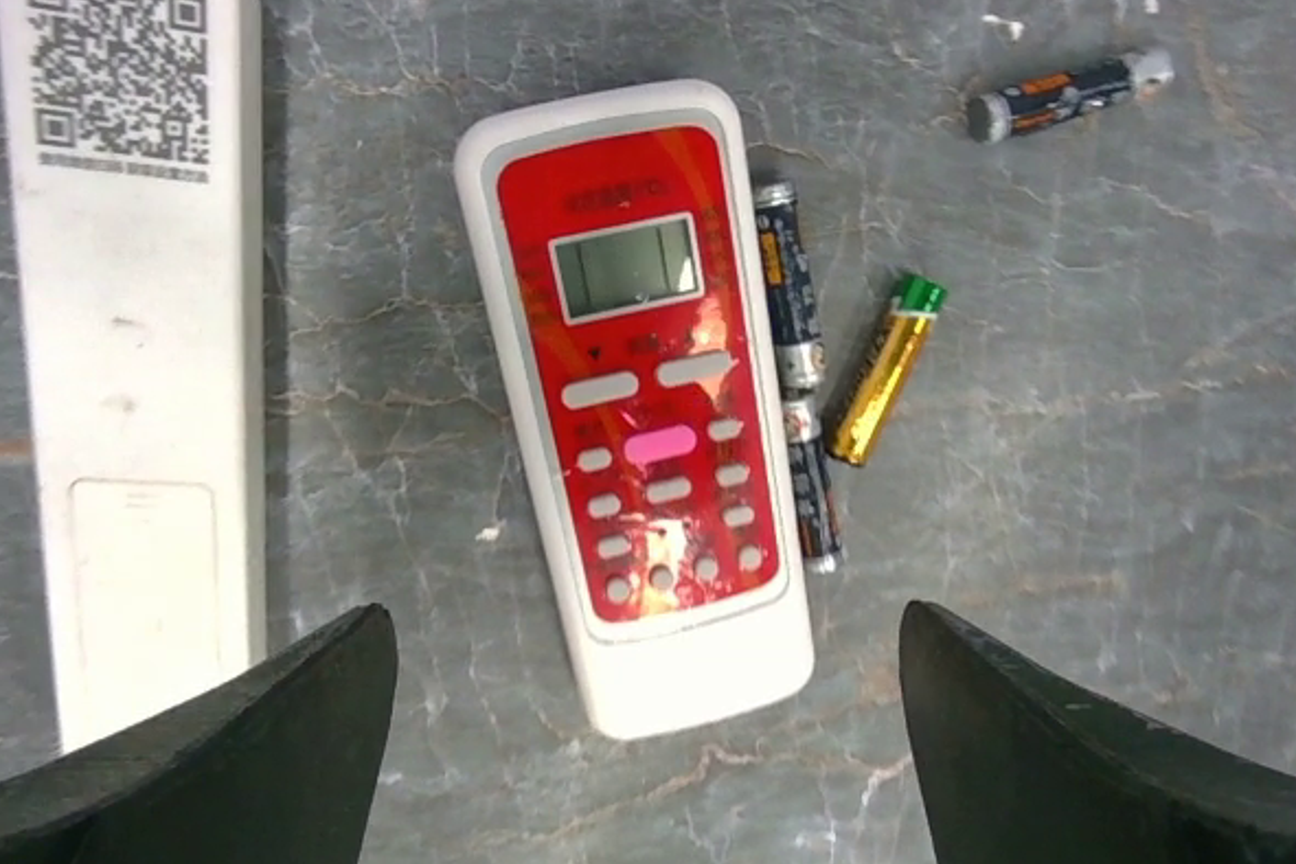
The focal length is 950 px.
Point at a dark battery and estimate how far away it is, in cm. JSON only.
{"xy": [779, 233], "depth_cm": 18.8}
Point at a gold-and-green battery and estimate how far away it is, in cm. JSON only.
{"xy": [915, 305], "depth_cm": 20.1}
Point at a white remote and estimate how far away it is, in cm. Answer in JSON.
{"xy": [126, 58], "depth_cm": 14.7}
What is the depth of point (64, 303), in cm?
15.6
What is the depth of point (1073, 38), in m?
0.197
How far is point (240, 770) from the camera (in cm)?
9.4
